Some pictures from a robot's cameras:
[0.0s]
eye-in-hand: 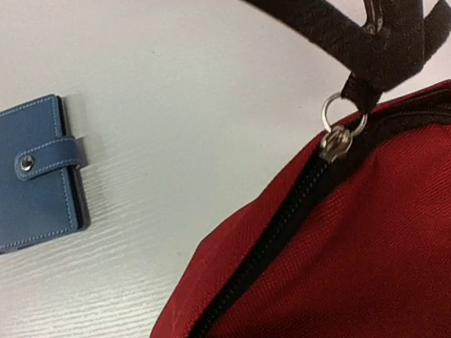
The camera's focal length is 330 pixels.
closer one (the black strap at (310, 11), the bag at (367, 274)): The black strap
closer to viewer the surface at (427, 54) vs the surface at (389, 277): The surface at (427, 54)
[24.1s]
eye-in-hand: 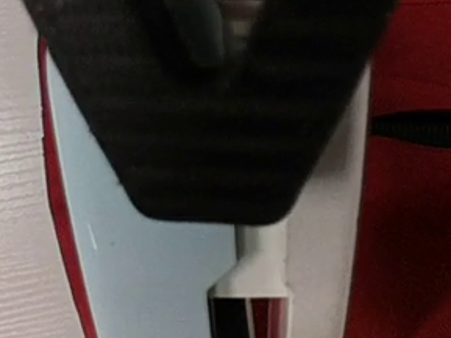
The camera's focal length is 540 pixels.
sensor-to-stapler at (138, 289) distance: 6.6 cm
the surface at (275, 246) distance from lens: 6.5 cm
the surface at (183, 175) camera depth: 5.0 cm
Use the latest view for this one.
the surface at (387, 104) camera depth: 14.6 cm
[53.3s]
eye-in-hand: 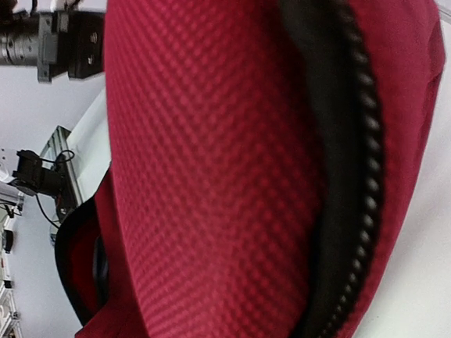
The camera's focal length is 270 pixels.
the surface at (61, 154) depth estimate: 63.6 cm
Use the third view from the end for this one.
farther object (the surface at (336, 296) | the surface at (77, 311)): The surface at (77, 311)
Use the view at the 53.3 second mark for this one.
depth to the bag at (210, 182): 5.0 cm
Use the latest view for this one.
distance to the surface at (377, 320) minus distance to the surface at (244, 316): 18.3 cm
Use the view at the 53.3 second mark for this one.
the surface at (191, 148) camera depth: 5.0 cm
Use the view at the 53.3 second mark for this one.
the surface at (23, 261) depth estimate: 62.5 cm
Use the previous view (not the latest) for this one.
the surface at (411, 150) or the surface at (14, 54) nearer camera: The surface at (411, 150)
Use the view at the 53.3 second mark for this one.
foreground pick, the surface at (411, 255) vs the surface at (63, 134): The surface at (411, 255)
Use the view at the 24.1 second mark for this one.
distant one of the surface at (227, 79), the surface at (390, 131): The surface at (390, 131)
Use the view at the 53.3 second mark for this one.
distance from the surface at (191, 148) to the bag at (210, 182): 0.7 cm
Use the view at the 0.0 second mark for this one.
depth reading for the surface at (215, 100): 22.8 cm
